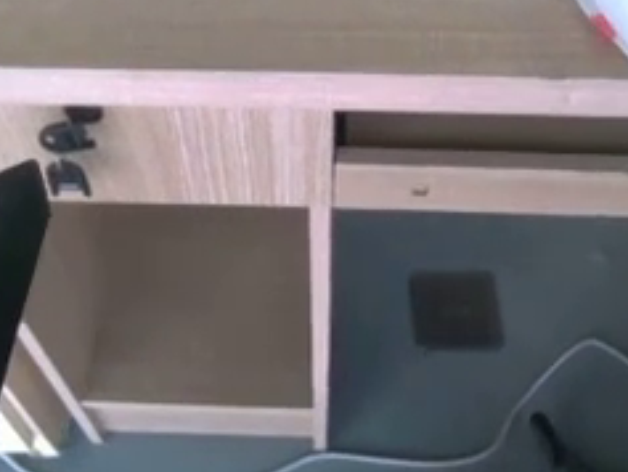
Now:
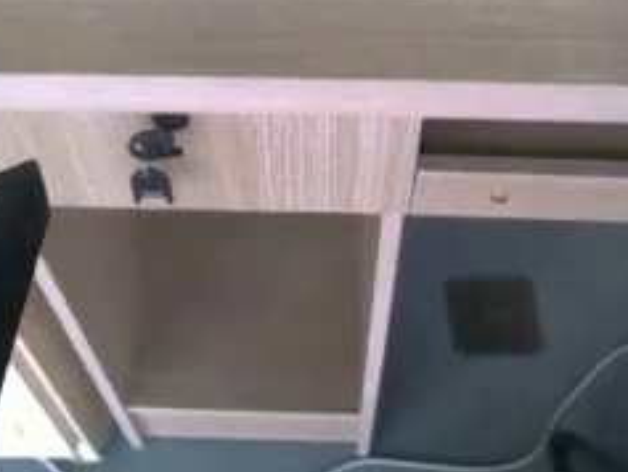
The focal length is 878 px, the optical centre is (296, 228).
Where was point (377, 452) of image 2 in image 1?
[334, 446]
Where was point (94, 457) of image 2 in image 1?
[51, 452]
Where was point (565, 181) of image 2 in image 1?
[484, 174]
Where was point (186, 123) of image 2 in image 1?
[99, 115]
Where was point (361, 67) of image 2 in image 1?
[265, 59]
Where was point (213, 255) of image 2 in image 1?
[171, 251]
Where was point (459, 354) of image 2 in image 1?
[422, 348]
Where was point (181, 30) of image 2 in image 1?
[89, 23]
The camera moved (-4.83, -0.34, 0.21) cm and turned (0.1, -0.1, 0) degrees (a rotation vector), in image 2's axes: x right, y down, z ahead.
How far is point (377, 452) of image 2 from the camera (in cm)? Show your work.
In image 1: (334, 446)
Lens distortion: small
Without the rotation = (334, 446) rotated by (-0.1, 0.1, 0) degrees = (336, 448)
Parallax in x = 336 - 377 = -41 px
Pixels from centre = 336 - 296 = 40 px
Depth = (focal length * move right - pixels from centre * move ahead) / parallax = (878 * (-4.83) - 40 * 0.21) / (-41) = (-4240.74 - 8.4) / (-41) = -4249.14 / (-41) = 103.6 cm
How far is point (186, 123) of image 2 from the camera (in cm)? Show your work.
In image 1: (99, 115)
Lens distortion: small
Without the rotation = (99, 115) rotated by (-0.1, 0.1, 0) degrees = (101, 117)
Parallax in x = 101 - 186 = -85 px
Pixels from centre = 101 - 296 = -195 px
Depth = (focal length * move right - pixels from centre * move ahead) / parallax = (878 * (-4.83) - (-195) * 0.21) / (-85) = (-4240.74 - (-40.95)) / (-85) = -4199.79 / (-85) = 49.4 cm
